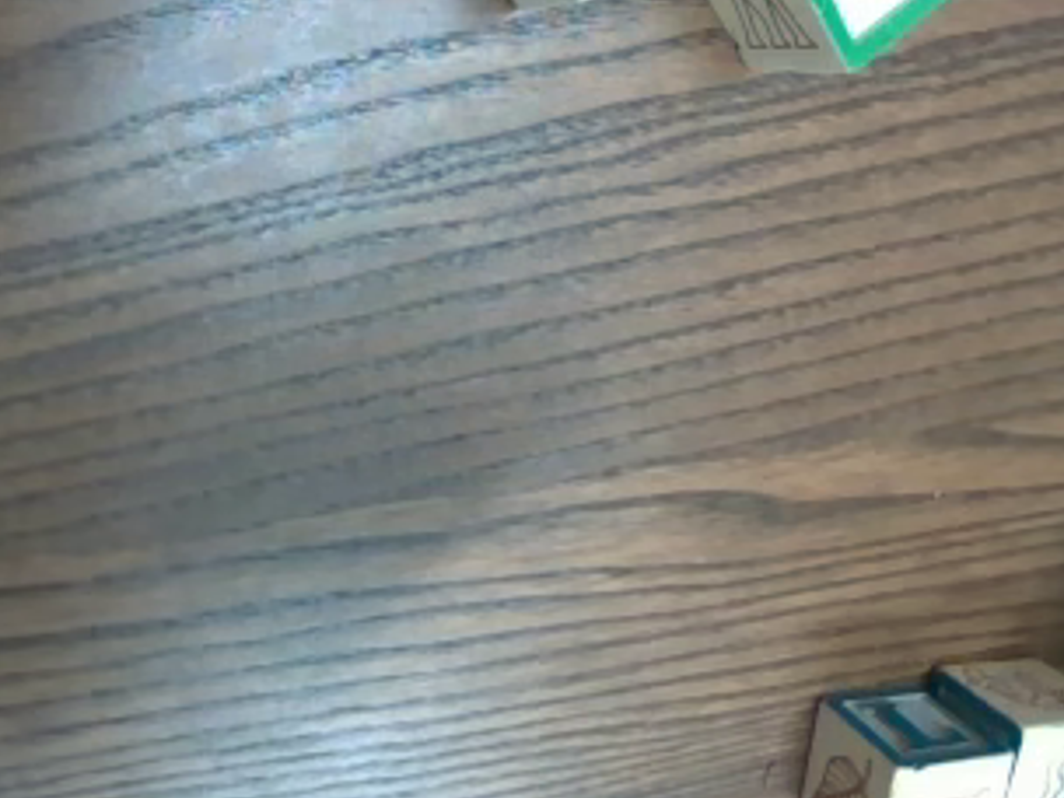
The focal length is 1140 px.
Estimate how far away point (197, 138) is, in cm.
17.3
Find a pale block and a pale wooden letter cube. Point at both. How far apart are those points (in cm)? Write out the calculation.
Pale block: at (1016, 694), depth ≈ 25.5 cm
Pale wooden letter cube: at (908, 771), depth ≈ 22.7 cm
Gap across the image ≈ 3.5 cm
Depth gap = 25.5 - 22.7 = 2.8 cm
Distance = √(gap across the image² + depth gap²) = √(3.5² + 2.8²) = 4.5 cm
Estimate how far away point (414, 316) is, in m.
0.19
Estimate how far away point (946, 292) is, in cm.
23.2
